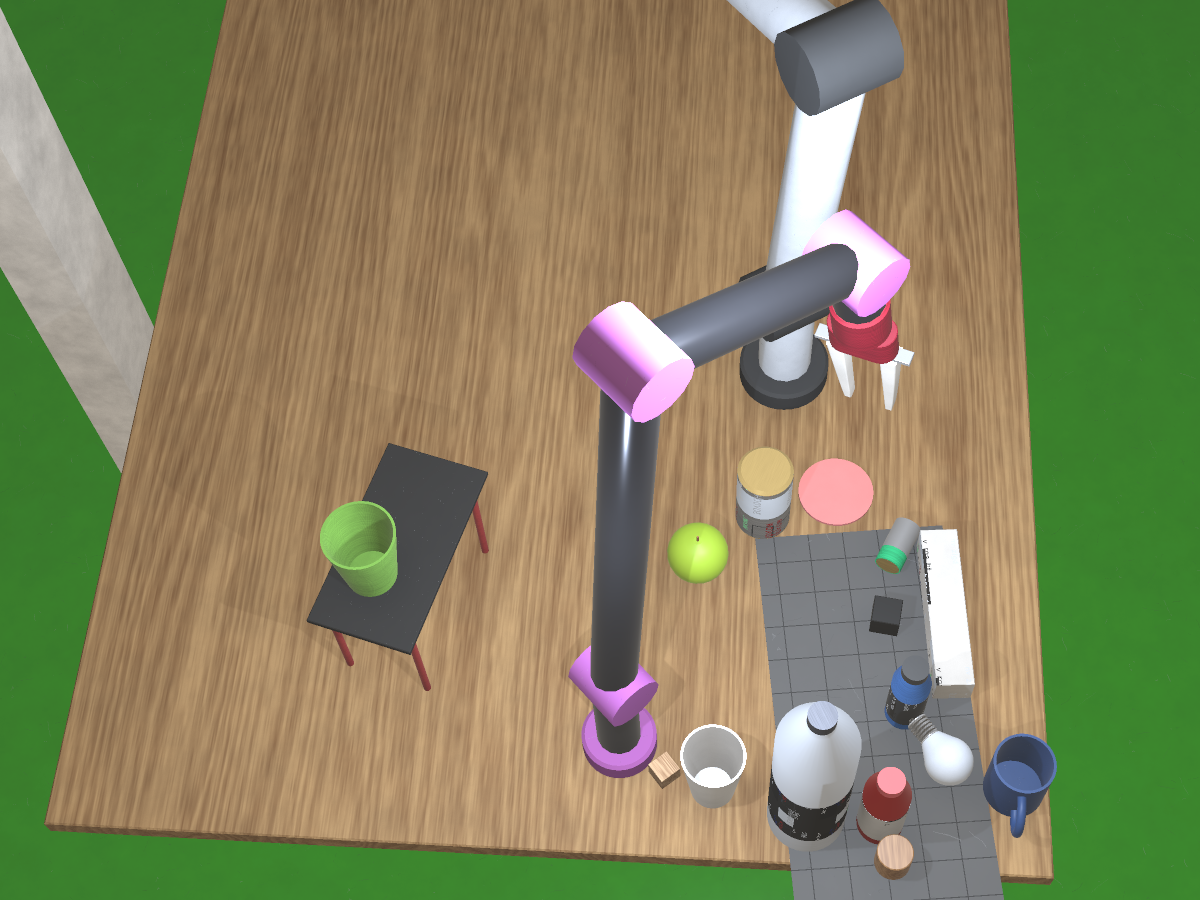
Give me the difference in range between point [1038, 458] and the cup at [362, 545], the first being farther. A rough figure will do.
~4 feet
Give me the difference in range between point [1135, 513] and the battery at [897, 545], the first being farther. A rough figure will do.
~3 feet
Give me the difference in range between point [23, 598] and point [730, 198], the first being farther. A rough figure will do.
~2 feet
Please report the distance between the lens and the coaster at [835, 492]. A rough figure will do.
~7 feet
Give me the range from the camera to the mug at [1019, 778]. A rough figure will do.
~7 feet
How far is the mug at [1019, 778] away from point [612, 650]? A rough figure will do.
~2 feet
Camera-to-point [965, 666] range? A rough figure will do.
~7 feet
